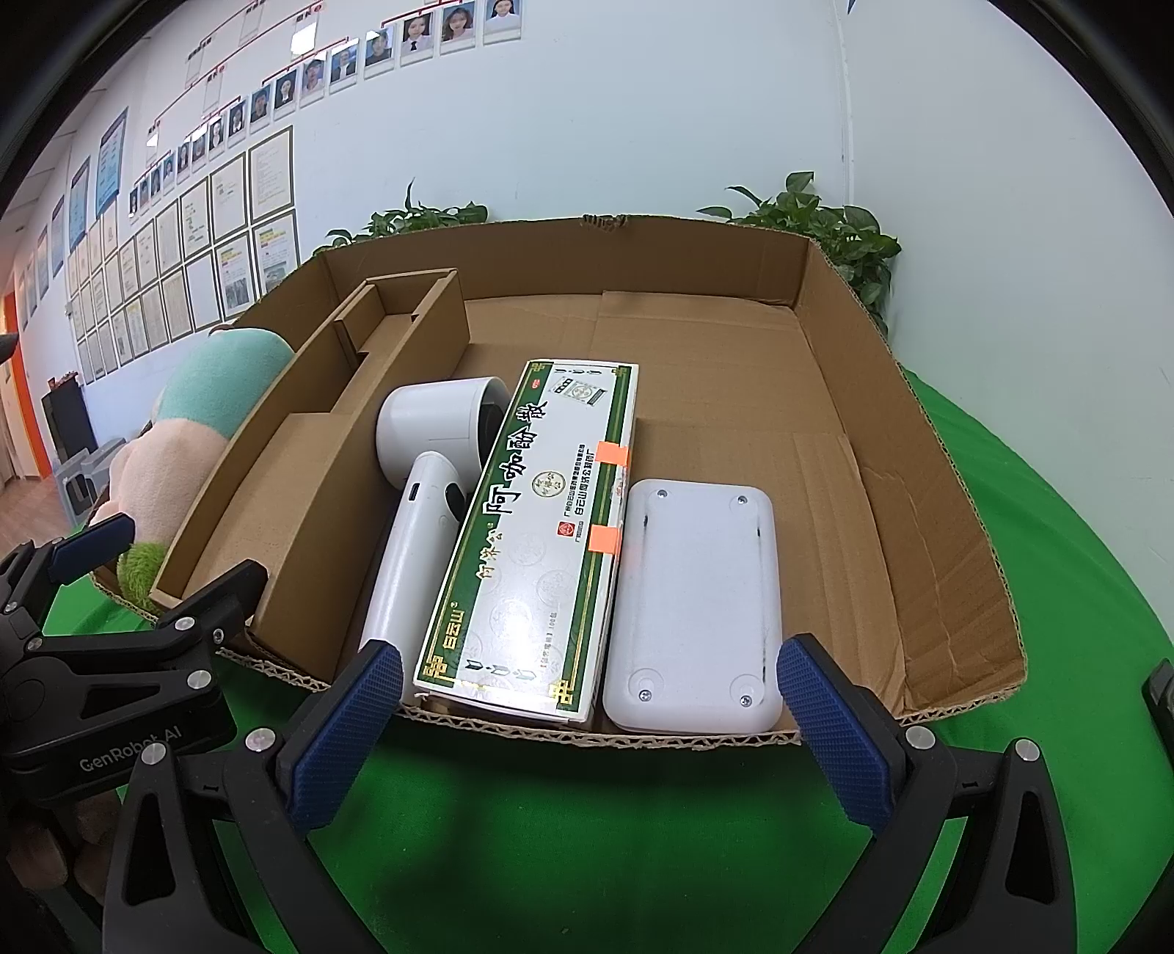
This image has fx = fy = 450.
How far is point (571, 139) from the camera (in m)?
0.926
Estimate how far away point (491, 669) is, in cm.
17.3
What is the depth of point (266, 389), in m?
0.248
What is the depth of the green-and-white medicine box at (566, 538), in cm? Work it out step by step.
Physical size ≈ 7.5 cm
Edges: (469, 513), (619, 553)
Size in pixels = sqrt((619 - 469)^2 + (553 - 513)^2) = 155 px
Depth = focal length * physical size / size in pixels = 450 * 7.5 / 155 = 21.8 cm
